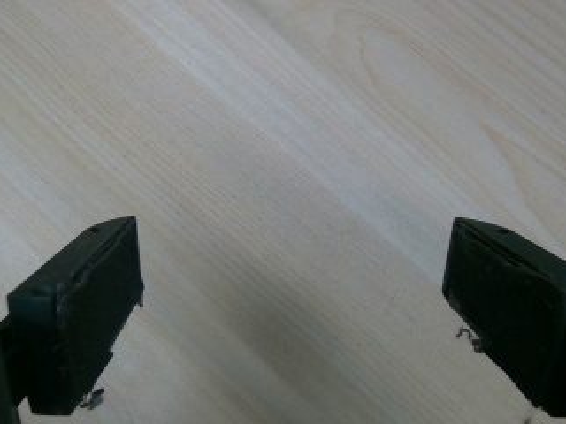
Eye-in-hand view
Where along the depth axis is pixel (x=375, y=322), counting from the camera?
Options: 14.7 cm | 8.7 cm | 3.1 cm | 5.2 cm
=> 14.7 cm
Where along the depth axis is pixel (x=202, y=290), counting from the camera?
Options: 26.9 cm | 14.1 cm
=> 14.1 cm
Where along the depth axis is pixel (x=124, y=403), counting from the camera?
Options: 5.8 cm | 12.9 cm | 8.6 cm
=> 12.9 cm
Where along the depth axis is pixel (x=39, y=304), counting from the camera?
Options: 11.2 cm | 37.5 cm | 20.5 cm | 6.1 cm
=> 6.1 cm
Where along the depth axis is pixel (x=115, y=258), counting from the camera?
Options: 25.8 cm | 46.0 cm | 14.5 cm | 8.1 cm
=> 8.1 cm
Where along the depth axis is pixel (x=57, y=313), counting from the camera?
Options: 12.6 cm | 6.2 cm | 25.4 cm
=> 6.2 cm
